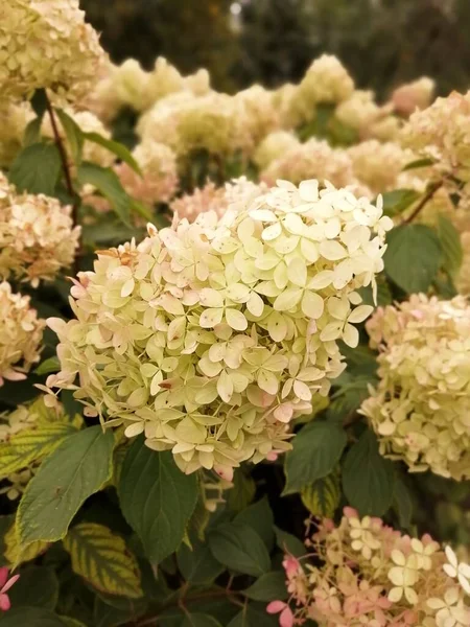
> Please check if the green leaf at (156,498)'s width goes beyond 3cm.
yes
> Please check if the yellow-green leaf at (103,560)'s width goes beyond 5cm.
no
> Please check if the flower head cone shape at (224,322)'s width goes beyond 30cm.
no
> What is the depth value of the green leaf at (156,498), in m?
0.615m
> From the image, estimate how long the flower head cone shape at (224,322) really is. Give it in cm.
18.5cm
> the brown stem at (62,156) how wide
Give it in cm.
0.4cm
